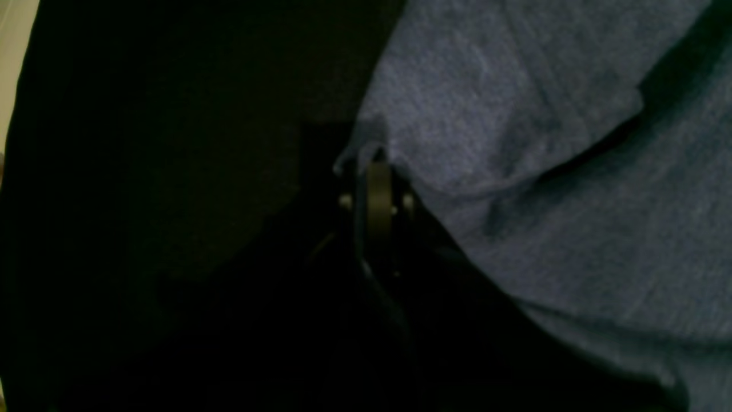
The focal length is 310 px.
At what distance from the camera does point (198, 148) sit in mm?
147

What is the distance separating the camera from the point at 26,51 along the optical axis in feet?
0.615

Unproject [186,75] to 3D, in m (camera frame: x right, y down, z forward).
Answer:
(-0.092, -0.066, 0.154)

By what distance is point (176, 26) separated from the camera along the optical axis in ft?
0.522

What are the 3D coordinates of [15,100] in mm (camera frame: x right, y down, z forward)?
(-218, -66, 184)

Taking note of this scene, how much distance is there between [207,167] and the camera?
0.473 feet

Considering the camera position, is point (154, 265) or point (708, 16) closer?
point (708, 16)

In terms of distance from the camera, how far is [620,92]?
10.6 centimetres

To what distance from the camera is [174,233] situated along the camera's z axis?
5.69 inches

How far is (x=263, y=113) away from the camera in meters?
0.140

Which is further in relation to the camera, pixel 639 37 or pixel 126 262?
pixel 126 262

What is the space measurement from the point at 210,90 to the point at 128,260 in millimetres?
91

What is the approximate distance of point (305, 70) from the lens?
0.450 ft

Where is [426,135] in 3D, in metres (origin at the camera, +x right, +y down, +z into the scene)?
(0.021, -0.029, 0.120)

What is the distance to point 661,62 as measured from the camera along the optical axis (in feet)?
0.335

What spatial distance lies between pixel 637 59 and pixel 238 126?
15.7 cm

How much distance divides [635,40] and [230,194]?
0.165m

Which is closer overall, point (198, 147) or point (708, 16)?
point (708, 16)

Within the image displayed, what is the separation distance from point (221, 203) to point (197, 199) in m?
0.013

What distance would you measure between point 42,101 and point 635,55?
0.293 m

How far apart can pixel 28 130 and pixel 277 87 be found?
163 millimetres
